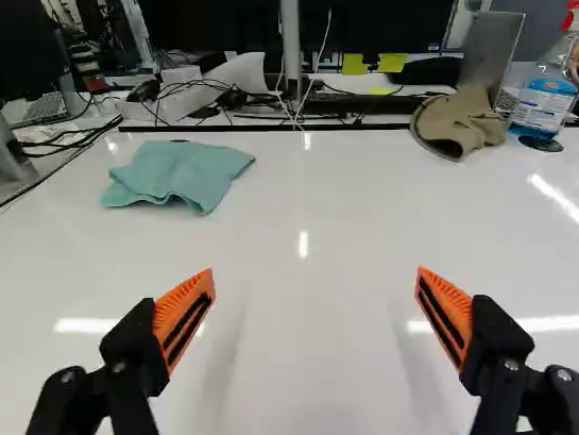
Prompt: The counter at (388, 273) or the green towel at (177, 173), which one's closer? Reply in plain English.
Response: The counter is nearer.

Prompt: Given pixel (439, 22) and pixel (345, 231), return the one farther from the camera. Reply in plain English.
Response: Looks like pixel (439, 22).

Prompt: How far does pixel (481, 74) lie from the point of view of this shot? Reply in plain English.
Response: 67.2 cm.

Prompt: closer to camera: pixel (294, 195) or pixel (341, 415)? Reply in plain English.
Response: pixel (341, 415)

